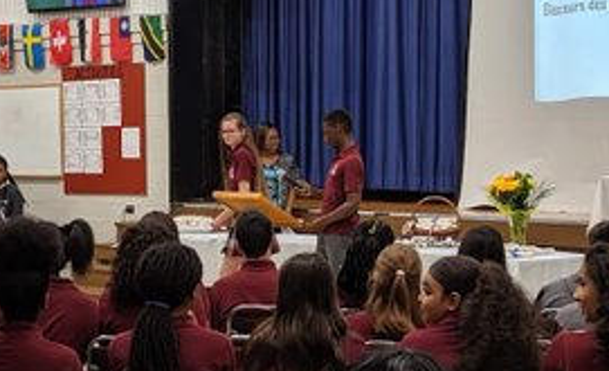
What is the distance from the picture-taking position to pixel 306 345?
163 inches

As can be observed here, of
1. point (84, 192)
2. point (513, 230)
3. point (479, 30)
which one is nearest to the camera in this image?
point (513, 230)

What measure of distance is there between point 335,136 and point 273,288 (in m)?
3.02

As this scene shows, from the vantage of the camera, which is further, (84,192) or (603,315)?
(84,192)

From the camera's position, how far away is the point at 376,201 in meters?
11.3

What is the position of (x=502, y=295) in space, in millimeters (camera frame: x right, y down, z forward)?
(562, 311, 3992)

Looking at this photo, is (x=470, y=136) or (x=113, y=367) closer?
(x=113, y=367)

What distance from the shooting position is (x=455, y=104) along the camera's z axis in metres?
10.8

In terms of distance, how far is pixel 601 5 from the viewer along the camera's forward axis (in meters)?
9.60

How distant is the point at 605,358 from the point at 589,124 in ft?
20.1

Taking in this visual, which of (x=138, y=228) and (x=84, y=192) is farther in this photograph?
(x=84, y=192)

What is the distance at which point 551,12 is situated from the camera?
9929 millimetres

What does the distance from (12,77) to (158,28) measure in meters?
1.99

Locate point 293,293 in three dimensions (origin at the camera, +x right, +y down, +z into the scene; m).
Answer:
(-0.03, 0.32, 4.18)

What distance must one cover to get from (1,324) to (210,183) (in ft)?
25.4

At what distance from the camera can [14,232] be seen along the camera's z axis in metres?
4.14

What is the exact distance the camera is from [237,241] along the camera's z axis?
5.84 m

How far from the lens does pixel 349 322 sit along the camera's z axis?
4671mm

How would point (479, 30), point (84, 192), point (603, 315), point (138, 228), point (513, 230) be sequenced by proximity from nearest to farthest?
point (603, 315), point (138, 228), point (513, 230), point (479, 30), point (84, 192)

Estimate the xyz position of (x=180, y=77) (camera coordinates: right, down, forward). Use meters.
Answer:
(-1.04, -0.91, 11.64)

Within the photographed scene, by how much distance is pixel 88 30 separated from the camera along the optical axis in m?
12.1

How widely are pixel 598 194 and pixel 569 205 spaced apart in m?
1.33

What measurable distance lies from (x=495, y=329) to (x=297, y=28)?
312 inches
